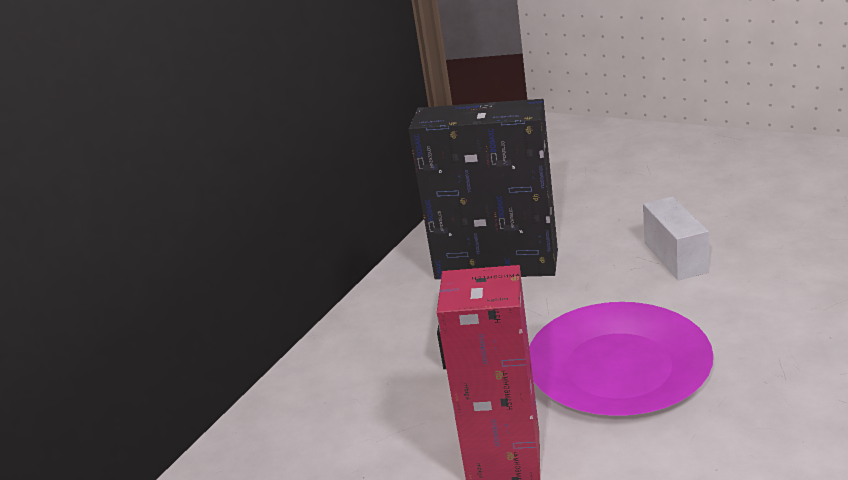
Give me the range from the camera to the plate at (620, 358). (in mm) About 1055 millimetres.
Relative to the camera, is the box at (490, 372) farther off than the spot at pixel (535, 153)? Nope.
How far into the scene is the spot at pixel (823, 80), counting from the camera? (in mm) About 1398 millimetres.
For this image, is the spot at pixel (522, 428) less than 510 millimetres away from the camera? Nope.
